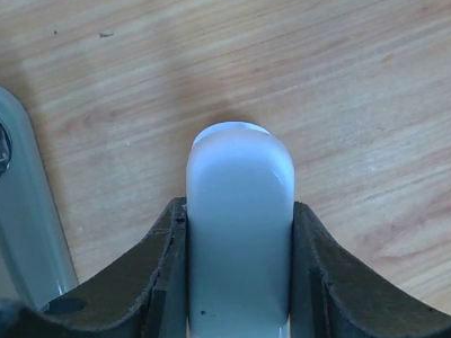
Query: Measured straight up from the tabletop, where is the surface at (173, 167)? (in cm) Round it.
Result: Measured up from the tabletop, the surface at (173, 167) is at 0 cm.
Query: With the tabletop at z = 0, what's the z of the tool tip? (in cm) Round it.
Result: The tool tip's height over the tabletop is 3 cm.
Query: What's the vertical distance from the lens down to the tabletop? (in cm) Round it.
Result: The lens's height over the tabletop is 17 cm.
